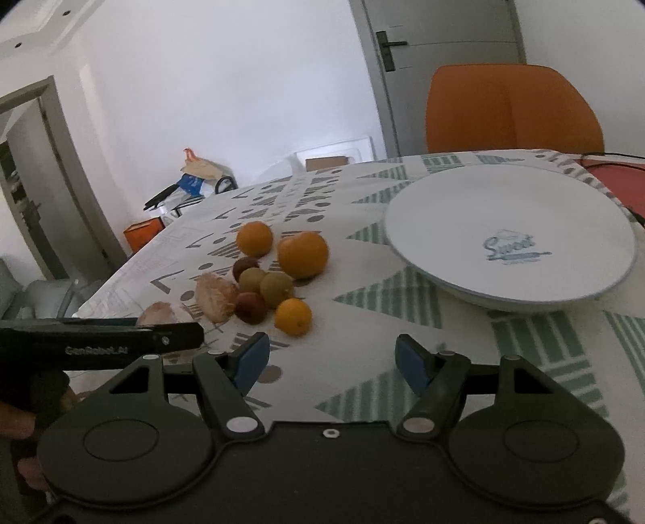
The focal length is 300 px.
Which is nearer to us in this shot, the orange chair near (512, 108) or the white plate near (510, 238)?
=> the white plate
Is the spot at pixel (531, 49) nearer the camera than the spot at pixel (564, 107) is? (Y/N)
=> N
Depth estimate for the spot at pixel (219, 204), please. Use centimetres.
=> about 50.4 centimeters
